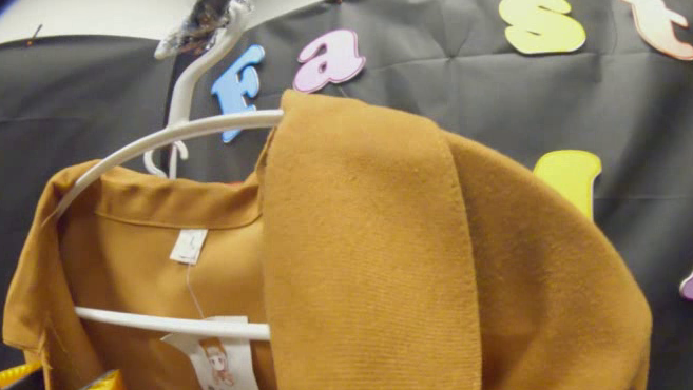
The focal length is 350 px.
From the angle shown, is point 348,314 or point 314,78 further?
point 314,78

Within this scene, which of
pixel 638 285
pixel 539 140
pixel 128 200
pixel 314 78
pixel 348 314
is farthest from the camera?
pixel 314 78

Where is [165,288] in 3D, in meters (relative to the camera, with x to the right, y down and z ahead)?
(-0.093, 0.047, 0.147)

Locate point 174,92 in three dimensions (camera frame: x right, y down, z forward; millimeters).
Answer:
(-80, -58, 136)

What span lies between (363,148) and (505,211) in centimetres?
4.8

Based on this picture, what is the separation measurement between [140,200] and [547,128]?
25.09 inches

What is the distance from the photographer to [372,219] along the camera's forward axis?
87mm

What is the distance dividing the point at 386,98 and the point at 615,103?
48.7cm

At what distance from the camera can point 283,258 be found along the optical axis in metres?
0.082

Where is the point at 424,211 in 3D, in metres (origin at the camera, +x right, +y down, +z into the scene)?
(0.021, 0.005, 0.091)

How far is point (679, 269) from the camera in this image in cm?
36.4

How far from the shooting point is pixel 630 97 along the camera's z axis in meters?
0.474

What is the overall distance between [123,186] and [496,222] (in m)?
0.185

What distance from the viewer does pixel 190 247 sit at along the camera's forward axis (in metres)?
0.153

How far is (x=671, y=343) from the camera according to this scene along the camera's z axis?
13.43 inches

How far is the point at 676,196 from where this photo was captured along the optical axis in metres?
0.390

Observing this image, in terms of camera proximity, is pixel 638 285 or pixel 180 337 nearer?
pixel 180 337

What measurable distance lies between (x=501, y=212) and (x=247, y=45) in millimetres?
1198

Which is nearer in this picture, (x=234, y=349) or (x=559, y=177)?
(x=234, y=349)

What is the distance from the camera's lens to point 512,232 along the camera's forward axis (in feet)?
0.310

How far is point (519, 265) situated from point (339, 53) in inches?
34.74

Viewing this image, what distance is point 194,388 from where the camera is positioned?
14.4cm

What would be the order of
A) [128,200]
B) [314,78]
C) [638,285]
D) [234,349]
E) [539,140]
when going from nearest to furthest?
[234,349]
[128,200]
[638,285]
[539,140]
[314,78]
